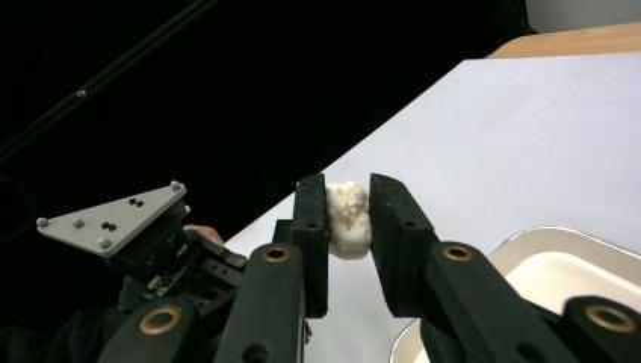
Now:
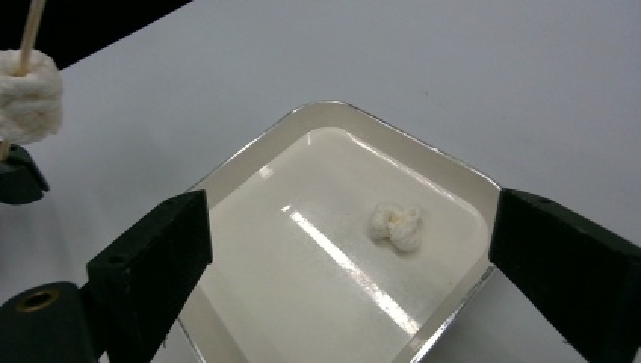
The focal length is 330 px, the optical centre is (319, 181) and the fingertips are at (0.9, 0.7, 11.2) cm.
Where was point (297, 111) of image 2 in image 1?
[515, 237]
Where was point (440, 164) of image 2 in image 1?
out of view
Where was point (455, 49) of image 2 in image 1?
out of view
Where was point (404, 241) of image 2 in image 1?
out of view
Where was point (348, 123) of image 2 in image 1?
[578, 248]
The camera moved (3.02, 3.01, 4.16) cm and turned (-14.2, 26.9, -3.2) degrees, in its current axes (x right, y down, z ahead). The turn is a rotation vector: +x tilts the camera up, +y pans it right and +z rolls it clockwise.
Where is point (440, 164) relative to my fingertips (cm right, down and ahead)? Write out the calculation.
Same point in image 1: out of view, so can't triangulate
Depth by eye ≈ 17.3 cm
Right of the camera = (x - centre x) · depth / focal length = (440 - 319) · 17.3 / 330 = 6.3 cm
Down from the camera = (y - centre y) · depth / focal length = (164 - 181) · 17.3 / 330 = -0.9 cm
Offset = (right, down, depth) - fingertips = (6.3, -0.9, 17.3) - (0.9, 0.7, 11.2) = (5.4, -1.6, 6.1) cm
Is that point where the fingertips would close? no
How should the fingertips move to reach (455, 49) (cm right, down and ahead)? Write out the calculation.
Same point in image 1: out of view, so can't triangulate
Depth by eye ≈ 25.4 cm
Right of the camera = (x - centre x) · depth / focal length = (455 - 319) · 25.4 / 330 = 10.5 cm
Down from the camera = (y - centre y) · depth / focal length = (49 - 181) · 25.4 / 330 = -10.2 cm
Offset = (right, down, depth) - fingertips = (10.5, -10.2, 25.4) - (0.9, 0.7, 11.2) = (9.6, -10.9, 14.2) cm
Is that point where the fingertips would close? no
